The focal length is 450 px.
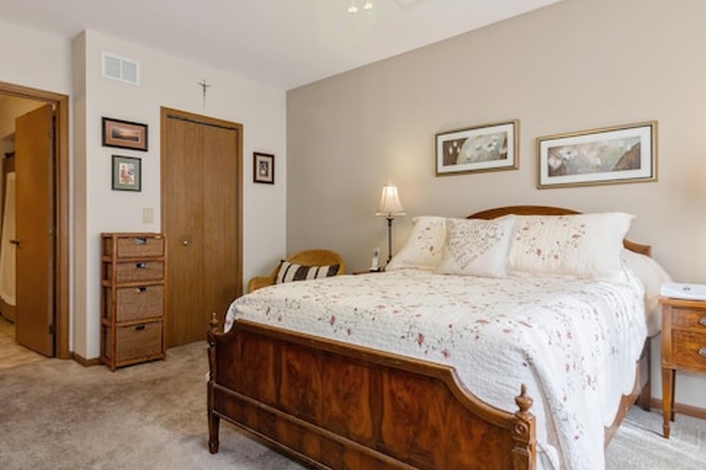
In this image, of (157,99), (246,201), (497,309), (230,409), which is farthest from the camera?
(246,201)

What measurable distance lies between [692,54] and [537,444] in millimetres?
2614

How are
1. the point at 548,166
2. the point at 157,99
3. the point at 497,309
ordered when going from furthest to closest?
the point at 157,99 > the point at 548,166 > the point at 497,309

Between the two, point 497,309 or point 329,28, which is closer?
point 497,309

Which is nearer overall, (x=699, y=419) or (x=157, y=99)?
(x=699, y=419)

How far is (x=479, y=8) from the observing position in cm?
318

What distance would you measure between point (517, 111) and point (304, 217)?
2353mm

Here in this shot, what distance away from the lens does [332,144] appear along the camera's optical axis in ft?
14.9

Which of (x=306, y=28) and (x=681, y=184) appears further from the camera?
(x=306, y=28)

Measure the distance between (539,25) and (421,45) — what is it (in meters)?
0.94

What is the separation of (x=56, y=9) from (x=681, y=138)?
13.6 feet

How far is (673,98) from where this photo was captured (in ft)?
9.00

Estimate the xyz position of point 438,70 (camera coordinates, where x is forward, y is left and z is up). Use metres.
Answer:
(3.75, -0.70, 1.35)

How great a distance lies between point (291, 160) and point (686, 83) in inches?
135

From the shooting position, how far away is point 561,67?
3.16 meters

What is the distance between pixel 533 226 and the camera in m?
2.86

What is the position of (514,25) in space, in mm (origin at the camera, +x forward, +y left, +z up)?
(3347, -1165, 1517)

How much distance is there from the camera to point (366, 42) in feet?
12.3

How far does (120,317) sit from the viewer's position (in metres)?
3.37

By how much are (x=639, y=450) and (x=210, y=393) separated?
2136 millimetres

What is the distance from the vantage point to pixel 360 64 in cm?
425

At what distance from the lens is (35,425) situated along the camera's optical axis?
236 centimetres

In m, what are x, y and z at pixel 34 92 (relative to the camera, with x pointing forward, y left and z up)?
(3.44, 2.51, 1.12)
